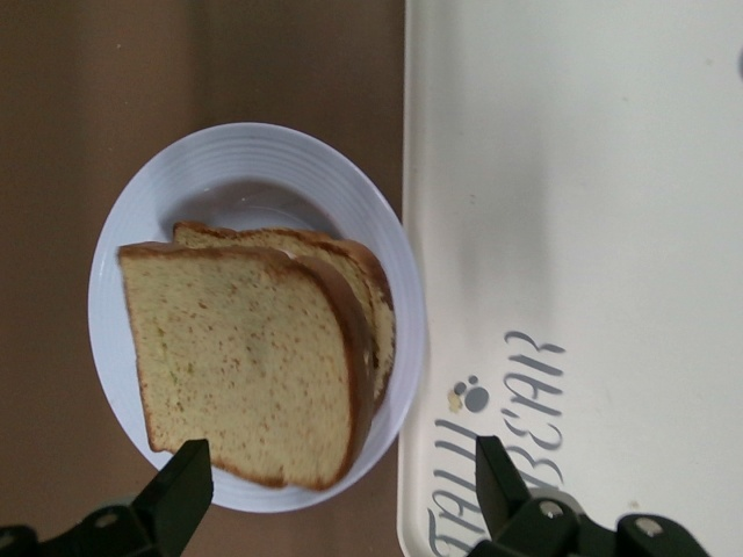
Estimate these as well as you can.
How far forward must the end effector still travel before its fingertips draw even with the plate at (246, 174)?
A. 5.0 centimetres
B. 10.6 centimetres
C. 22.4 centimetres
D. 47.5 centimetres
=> B. 10.6 centimetres
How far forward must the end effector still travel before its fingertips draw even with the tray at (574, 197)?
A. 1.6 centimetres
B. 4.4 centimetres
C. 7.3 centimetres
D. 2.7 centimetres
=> C. 7.3 centimetres
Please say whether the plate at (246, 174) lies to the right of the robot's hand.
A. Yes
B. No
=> B. No
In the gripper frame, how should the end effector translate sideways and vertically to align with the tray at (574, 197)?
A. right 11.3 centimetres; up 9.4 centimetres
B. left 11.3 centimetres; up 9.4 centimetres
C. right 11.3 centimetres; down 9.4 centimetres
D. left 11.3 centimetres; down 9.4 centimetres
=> A. right 11.3 centimetres; up 9.4 centimetres
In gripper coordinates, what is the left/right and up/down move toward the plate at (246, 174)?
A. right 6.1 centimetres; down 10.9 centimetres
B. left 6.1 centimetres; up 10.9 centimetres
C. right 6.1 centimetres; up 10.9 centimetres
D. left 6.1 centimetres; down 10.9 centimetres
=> B. left 6.1 centimetres; up 10.9 centimetres
